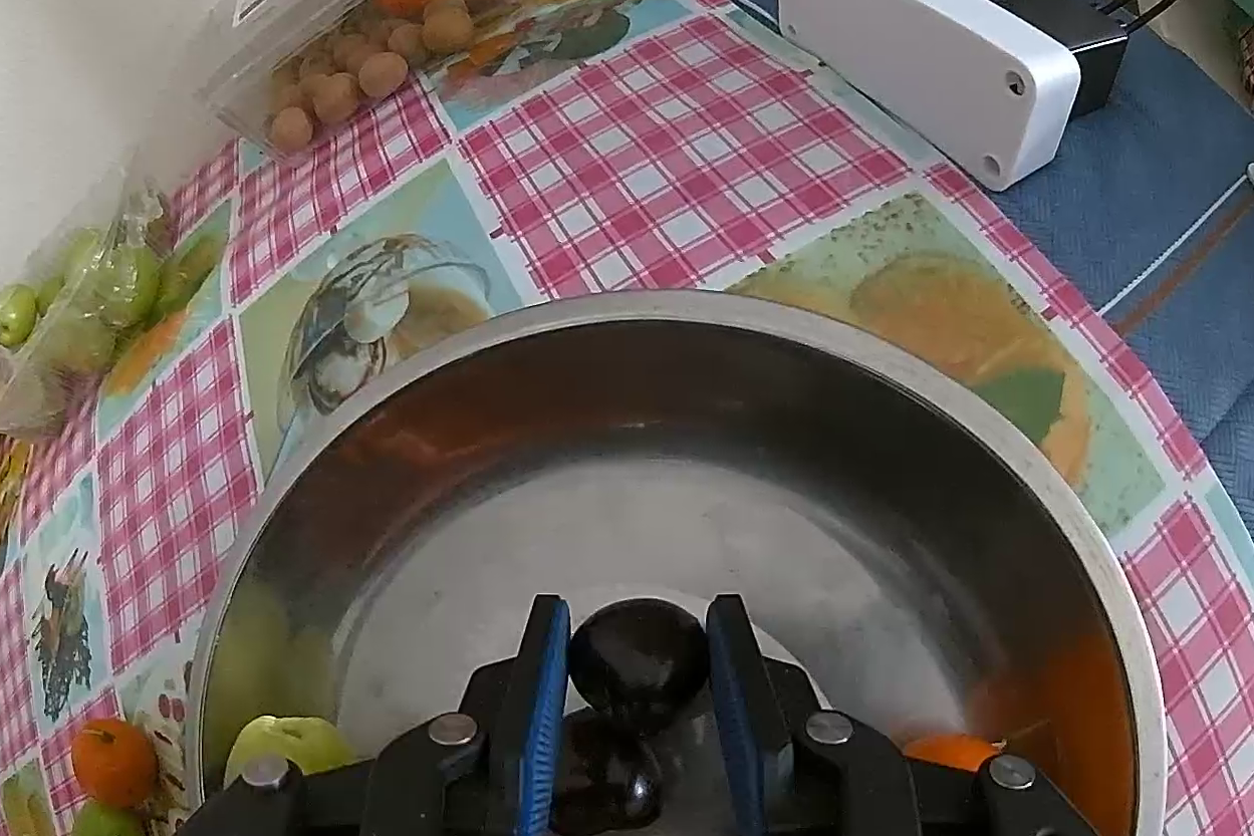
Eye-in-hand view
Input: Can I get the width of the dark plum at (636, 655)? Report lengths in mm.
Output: Best guess: 25 millimeters.
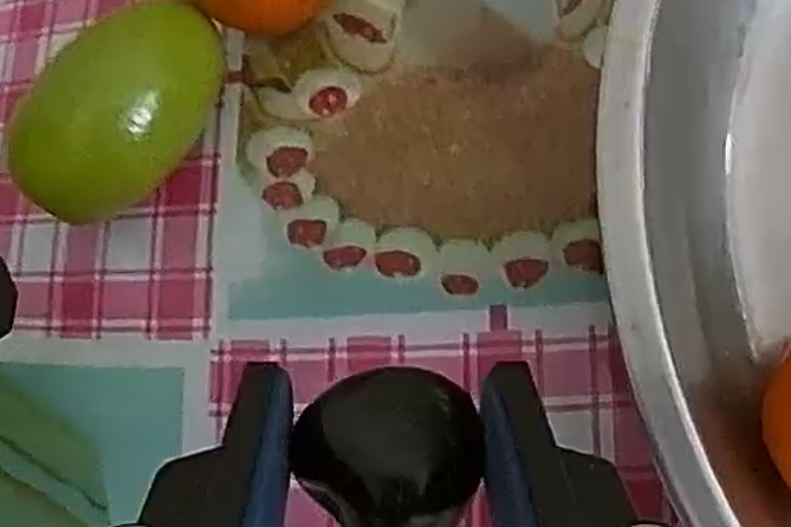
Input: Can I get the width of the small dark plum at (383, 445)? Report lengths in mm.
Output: Best guess: 25 millimeters.
